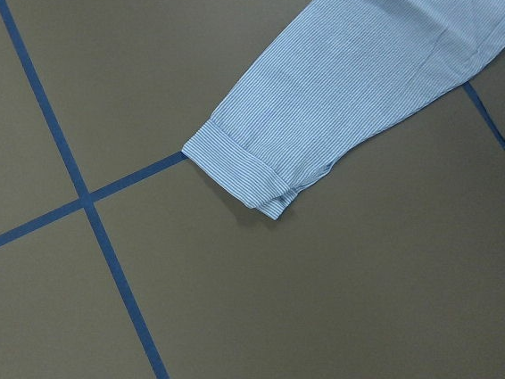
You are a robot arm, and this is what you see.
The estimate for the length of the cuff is 11.3 cm.
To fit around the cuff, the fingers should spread 4.2 cm.
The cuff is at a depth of 39.9 cm.
